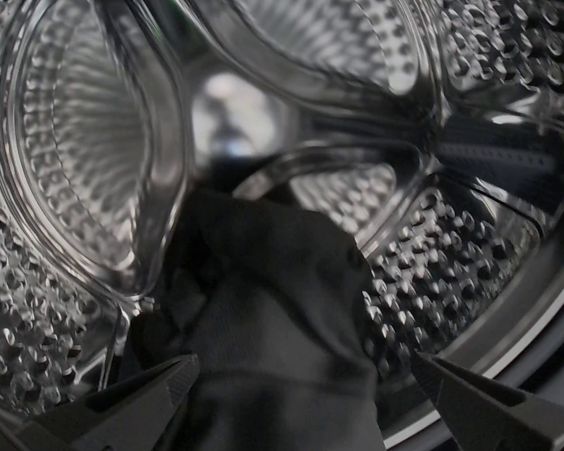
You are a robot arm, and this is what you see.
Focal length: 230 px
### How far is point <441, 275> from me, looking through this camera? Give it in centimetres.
23.8 cm.

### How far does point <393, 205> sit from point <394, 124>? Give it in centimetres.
11.2 cm.

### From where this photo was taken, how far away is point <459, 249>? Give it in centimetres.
22.9 cm.

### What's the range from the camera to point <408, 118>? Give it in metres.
0.252 m.

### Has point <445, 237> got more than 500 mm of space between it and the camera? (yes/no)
No.

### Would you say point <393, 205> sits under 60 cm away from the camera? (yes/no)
Yes.

